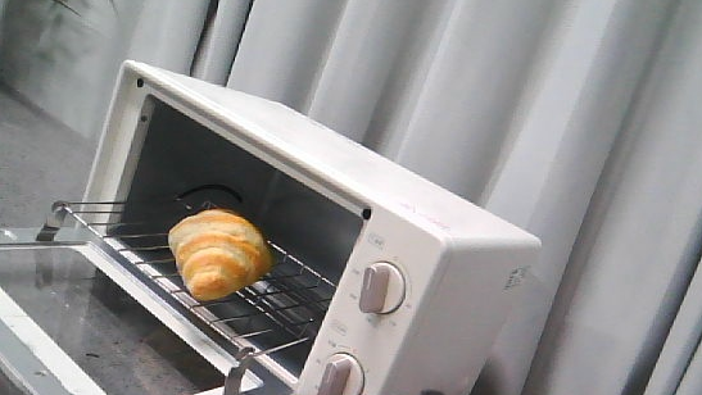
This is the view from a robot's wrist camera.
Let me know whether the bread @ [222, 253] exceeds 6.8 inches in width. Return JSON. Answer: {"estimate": false}
